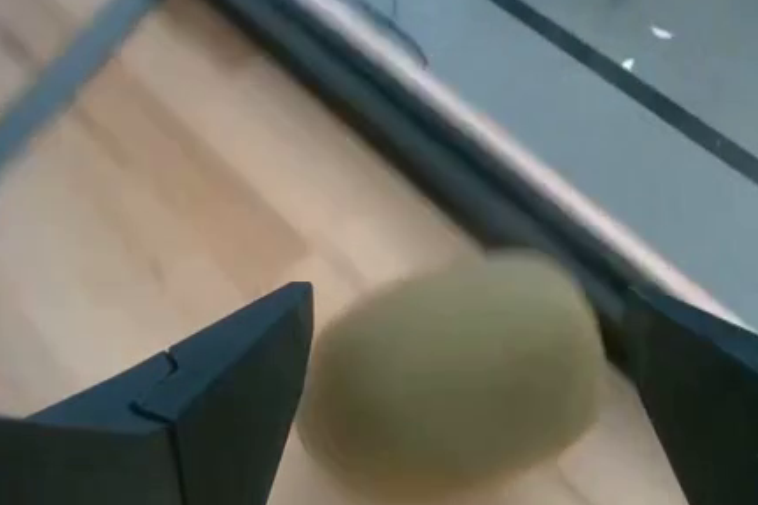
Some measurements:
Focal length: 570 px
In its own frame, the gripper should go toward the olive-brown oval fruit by 5 millimetres left and 15 millimetres down.
